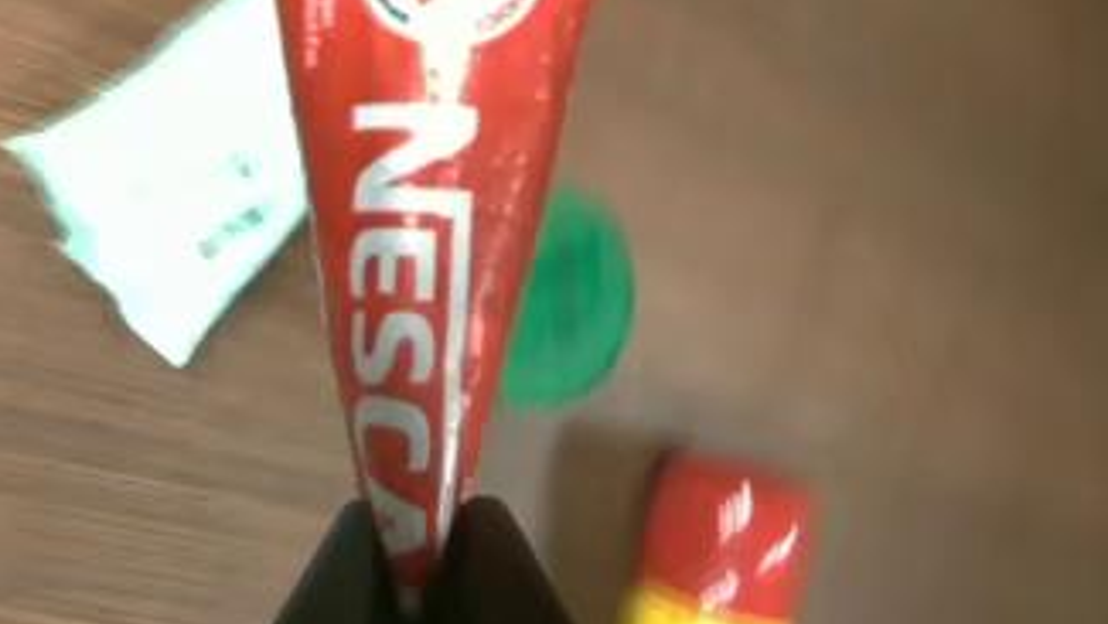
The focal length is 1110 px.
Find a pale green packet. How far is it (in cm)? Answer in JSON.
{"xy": [165, 165], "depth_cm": 32.9}
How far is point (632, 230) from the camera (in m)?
0.447
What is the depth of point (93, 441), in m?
0.345
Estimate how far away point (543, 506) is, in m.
0.423
